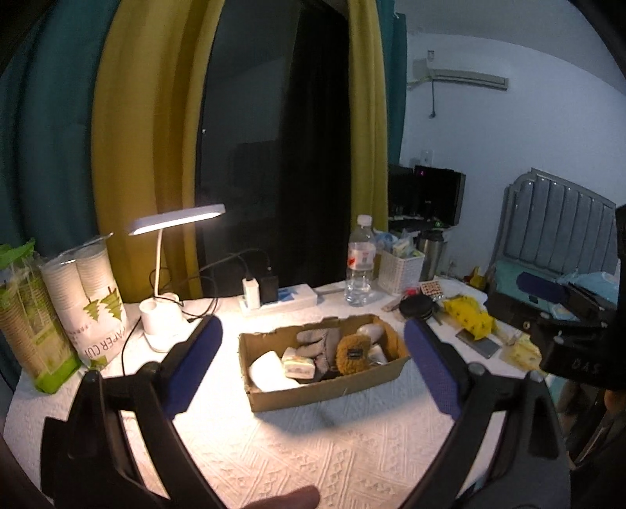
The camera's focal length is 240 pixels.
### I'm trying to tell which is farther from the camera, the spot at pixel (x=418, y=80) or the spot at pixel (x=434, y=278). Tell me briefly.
Looks like the spot at pixel (x=418, y=80).

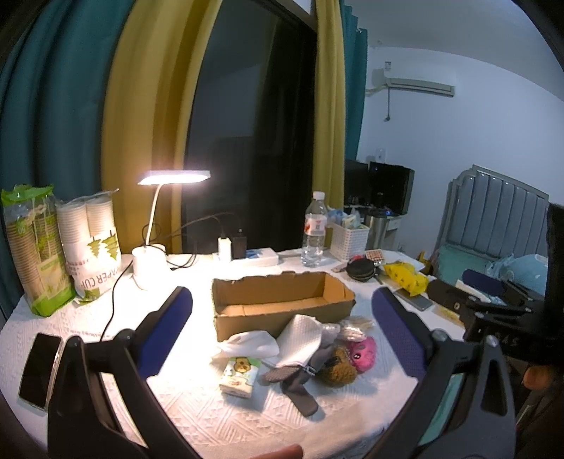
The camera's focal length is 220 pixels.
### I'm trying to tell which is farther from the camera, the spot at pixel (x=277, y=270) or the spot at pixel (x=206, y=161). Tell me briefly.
Looks like the spot at pixel (x=206, y=161).

